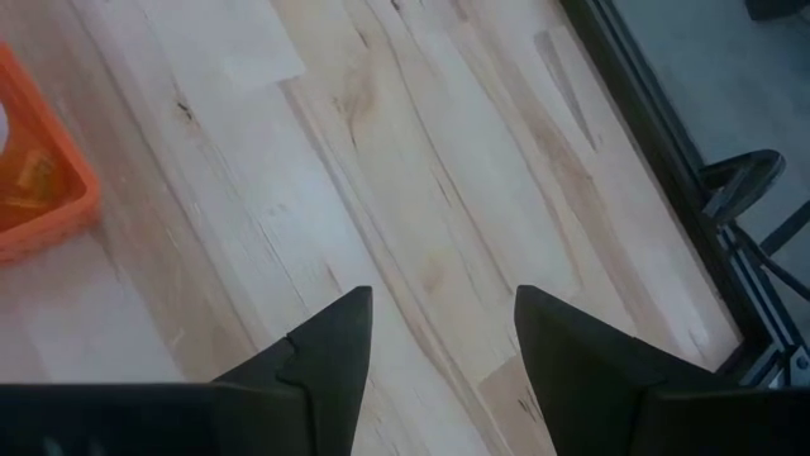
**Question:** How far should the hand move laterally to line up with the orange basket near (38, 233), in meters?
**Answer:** 0.141m left

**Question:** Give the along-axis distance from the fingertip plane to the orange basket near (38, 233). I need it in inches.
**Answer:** around 1.5in

